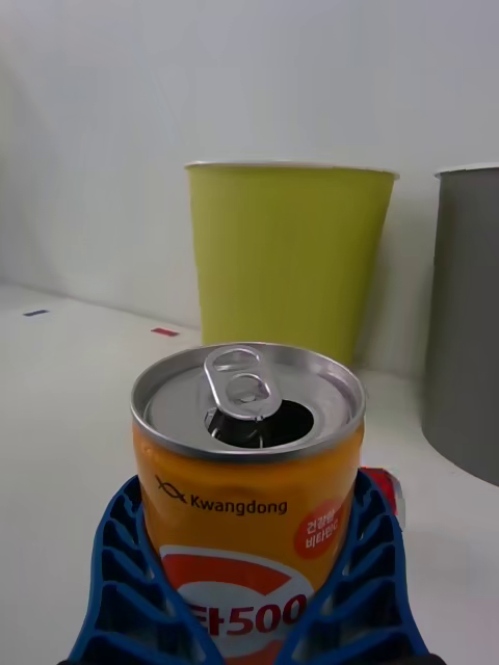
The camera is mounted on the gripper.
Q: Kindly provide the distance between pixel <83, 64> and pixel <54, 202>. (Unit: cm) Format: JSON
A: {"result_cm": 23.8}
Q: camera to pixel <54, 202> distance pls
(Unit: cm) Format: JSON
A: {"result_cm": 75.1}
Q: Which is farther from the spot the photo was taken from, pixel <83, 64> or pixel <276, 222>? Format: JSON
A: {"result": "pixel <83, 64>"}
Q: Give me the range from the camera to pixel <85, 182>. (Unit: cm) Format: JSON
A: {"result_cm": 69.2}
